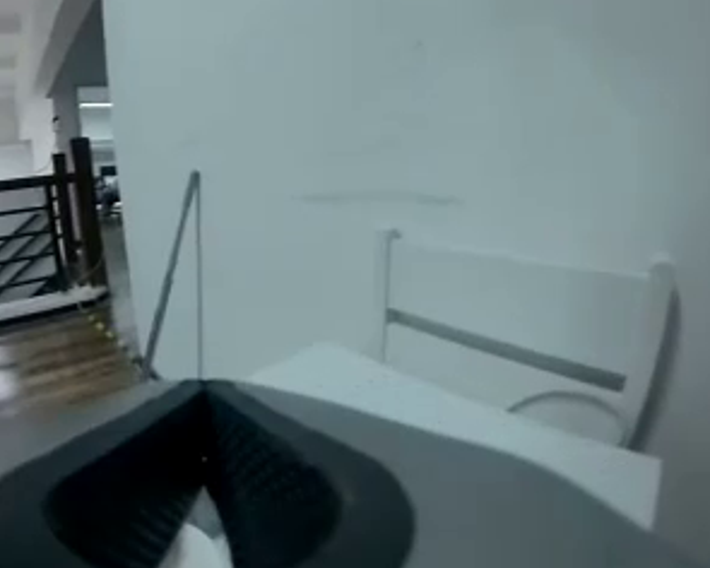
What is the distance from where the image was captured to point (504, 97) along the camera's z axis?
40.3 centimetres

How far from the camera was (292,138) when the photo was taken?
0.613 meters

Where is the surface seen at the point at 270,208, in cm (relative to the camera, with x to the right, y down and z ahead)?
(-16.2, -14.8, 70.2)

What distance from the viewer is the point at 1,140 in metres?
3.208

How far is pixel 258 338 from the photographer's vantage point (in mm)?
848

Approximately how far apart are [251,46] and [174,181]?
0.504 m

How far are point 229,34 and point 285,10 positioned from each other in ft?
0.584

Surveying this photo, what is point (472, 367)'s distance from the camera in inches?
19.46

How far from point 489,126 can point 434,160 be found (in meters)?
0.084

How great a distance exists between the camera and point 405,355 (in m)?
0.555

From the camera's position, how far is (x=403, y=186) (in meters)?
0.519

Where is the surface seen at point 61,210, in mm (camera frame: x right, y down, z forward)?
(-2055, -449, 1976)

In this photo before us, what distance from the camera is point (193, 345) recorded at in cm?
110.8

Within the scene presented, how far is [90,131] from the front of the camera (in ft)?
11.245

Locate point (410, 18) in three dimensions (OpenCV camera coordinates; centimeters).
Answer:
(9.9, -34.1, 42.4)

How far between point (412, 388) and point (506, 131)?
1.034 ft

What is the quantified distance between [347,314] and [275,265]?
19.3 cm

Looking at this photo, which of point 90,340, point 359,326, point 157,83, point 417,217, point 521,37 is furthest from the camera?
point 90,340

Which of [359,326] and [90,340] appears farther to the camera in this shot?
[90,340]

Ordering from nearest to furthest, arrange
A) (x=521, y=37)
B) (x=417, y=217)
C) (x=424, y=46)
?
(x=521, y=37) < (x=424, y=46) < (x=417, y=217)

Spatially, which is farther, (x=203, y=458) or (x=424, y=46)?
(x=424, y=46)

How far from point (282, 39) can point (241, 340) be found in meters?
0.698

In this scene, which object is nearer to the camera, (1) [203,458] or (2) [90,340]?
(1) [203,458]
